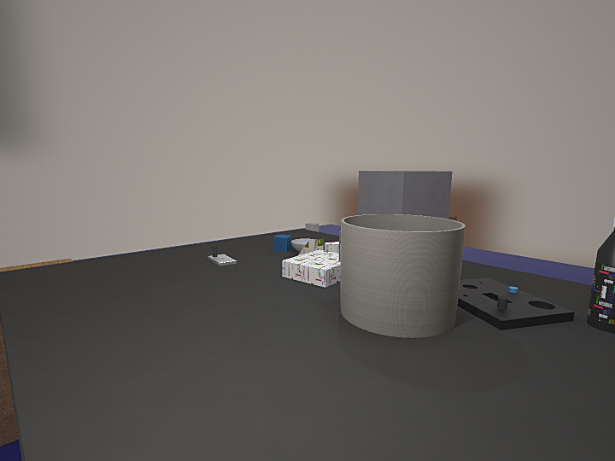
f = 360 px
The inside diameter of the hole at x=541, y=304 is 1.6 inches.
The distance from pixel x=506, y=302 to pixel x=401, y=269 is 9.1 inches.
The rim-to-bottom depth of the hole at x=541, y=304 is 0.4 inches.
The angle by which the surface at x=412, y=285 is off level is 89°.
